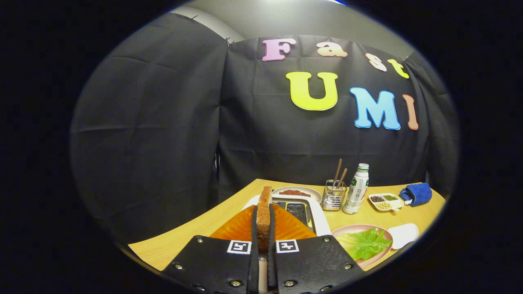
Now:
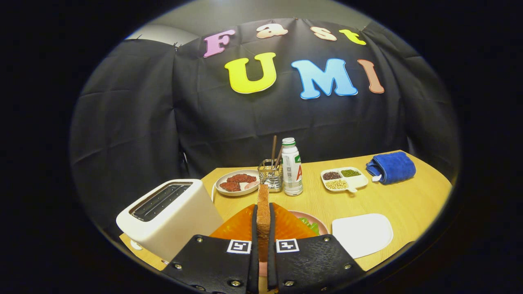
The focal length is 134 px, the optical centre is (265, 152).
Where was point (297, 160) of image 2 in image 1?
[366, 183]
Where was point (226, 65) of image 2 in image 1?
[288, 75]
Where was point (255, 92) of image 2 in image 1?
[316, 110]
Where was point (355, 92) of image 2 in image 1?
[398, 127]
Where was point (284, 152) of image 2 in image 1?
[358, 175]
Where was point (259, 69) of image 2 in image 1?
[321, 87]
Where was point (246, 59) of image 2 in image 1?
[309, 74]
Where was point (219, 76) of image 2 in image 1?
[278, 84]
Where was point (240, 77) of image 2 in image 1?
[301, 91]
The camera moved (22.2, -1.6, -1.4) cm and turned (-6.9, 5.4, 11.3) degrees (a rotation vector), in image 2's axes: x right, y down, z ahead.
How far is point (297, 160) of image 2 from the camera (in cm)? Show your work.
Same point in image 1: (366, 183)
Lens distortion: too large to triangulate
Estimated depth: about 39.6 cm
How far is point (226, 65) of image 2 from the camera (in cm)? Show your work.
Same point in image 1: (288, 75)
Lens distortion: too large to triangulate
Estimated depth: about 69.0 cm
